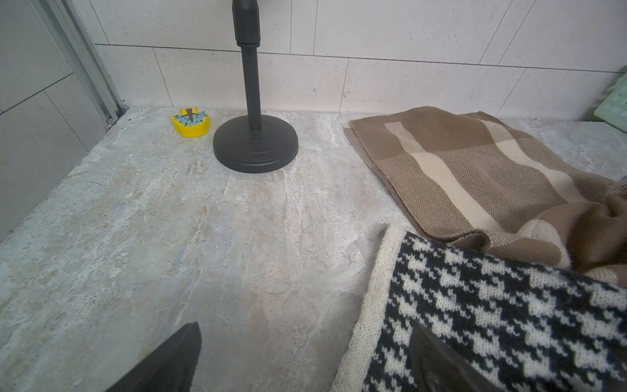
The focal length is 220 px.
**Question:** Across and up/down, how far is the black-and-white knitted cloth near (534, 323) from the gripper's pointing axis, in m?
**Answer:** You'd move 0.166 m to the right and 0.056 m down.

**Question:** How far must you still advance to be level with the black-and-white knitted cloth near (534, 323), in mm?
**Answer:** I'd say 42 mm.

